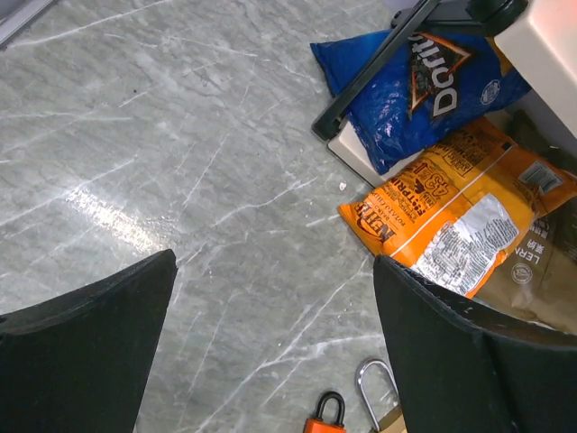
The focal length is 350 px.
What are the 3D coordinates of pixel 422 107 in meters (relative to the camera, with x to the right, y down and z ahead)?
(0.148, -0.122, 0.386)

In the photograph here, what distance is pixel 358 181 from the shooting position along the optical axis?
16.78 inches

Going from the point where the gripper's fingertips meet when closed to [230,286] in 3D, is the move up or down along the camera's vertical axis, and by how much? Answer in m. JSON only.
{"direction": "down", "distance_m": 0.048}

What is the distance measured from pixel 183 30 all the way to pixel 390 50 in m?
0.214

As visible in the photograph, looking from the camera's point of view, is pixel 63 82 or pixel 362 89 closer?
pixel 63 82

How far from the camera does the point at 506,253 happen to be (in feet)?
1.327

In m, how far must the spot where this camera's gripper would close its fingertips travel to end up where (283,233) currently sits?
0.226

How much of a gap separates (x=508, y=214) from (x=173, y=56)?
0.407 m

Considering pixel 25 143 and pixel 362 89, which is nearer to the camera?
pixel 25 143

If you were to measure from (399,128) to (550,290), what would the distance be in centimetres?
29.8

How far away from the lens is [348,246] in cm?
40.7

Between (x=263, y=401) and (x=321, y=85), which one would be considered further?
(x=321, y=85)

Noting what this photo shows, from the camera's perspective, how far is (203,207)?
34.4cm

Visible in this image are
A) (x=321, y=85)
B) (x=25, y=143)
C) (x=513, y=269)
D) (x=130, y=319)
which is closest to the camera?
(x=130, y=319)

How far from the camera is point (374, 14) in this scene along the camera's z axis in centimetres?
47.9

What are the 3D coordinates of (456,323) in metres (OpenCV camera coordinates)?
(0.038, 0.023, 0.078)

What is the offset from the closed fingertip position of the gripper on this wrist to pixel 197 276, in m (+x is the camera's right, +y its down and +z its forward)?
(-0.078, 0.037, 0.183)

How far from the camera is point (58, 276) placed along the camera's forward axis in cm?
28.6

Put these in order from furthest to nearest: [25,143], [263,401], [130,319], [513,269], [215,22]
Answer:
[513,269], [215,22], [263,401], [25,143], [130,319]

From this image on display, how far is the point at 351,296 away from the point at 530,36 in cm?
28.3

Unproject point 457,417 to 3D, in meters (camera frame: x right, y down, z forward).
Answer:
(0.038, 0.044, 0.078)

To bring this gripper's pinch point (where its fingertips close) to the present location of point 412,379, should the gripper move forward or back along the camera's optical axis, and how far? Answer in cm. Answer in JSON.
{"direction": "back", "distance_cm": 4.7}

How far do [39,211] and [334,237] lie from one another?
0.929 feet

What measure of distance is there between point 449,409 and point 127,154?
1.051 ft

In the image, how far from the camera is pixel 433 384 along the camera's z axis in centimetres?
8.9

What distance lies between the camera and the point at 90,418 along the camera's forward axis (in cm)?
8.7

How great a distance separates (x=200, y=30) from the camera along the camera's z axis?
0.370 m
